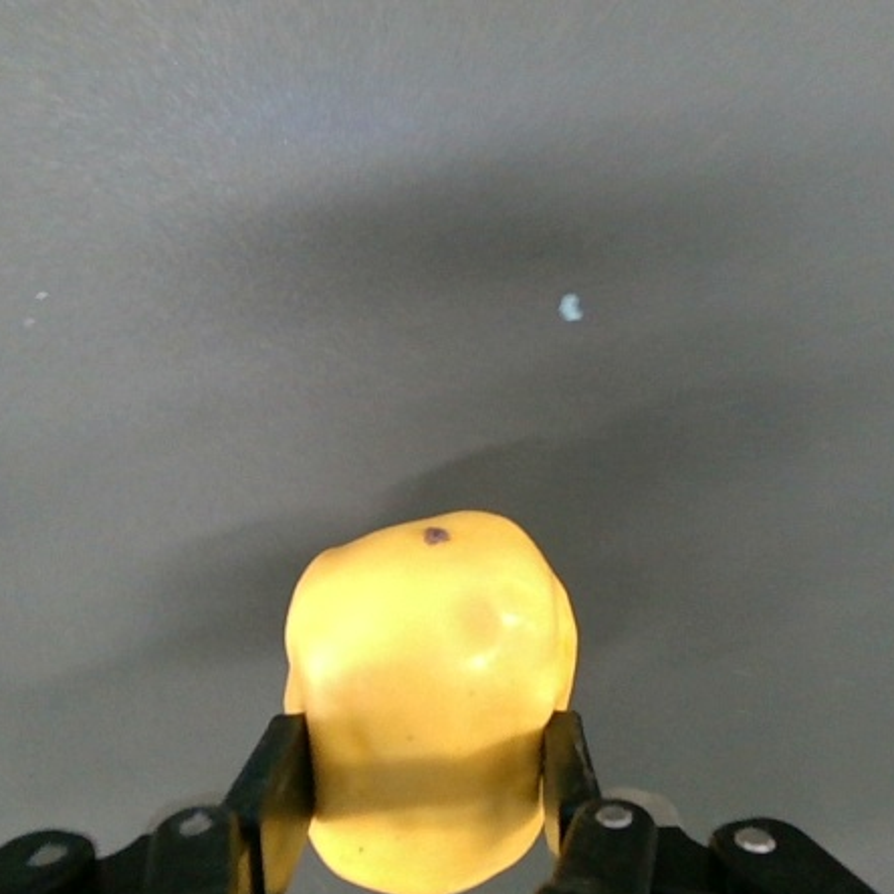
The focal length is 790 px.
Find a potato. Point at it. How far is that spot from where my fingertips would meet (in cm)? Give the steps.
Where the fingertips would meet: at (427, 788), depth ≈ 16.4 cm
Potato: at (430, 697), depth ≈ 14.2 cm
Ahead = object depth - fingertip depth = 14.2 - 16.4 = -2.2 cm
Right of the fingertips ≈ 0.2 cm
Down from the fingertips ≈ -2.5 cm
Straight-line distance = sqrt(ahead^2 + right^2 + down^2) = sqrt((-2.2)^2 + 0.2^2 + (-2.5)^2) = 3.3 cm
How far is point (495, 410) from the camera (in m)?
0.21
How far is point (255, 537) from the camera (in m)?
0.21
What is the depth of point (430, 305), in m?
0.19
